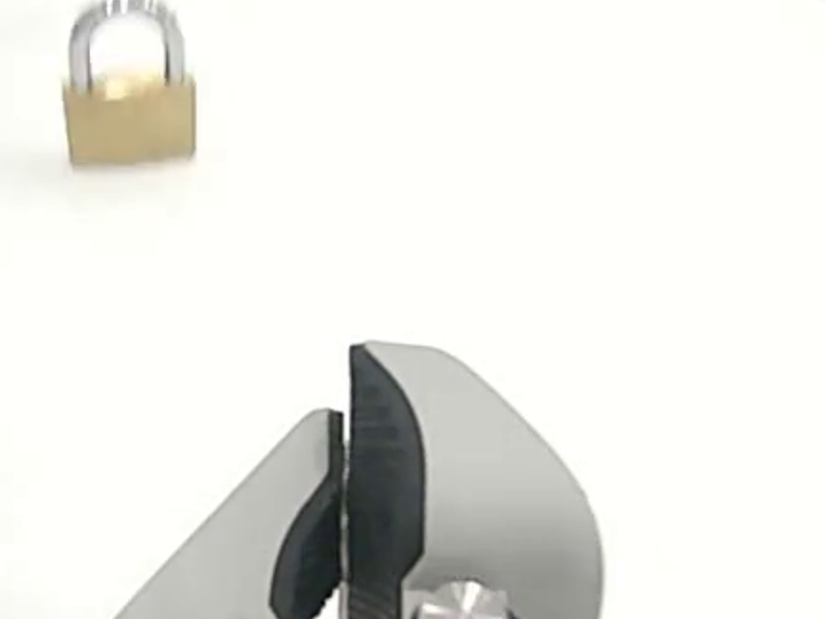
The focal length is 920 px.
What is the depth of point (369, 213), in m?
0.332
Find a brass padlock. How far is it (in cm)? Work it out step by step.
Pixel: (123, 119)
Endpoints: (69, 79), (191, 79)
Size in pixels = 191 - 69 = 122 px
Actual size ≈ 4.1 cm
Distance from the camera = focal length * actual size / size in pixels = 920 * 4.1 / 122 = 30.9 cm
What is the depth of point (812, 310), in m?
0.324
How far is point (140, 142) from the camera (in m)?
0.329
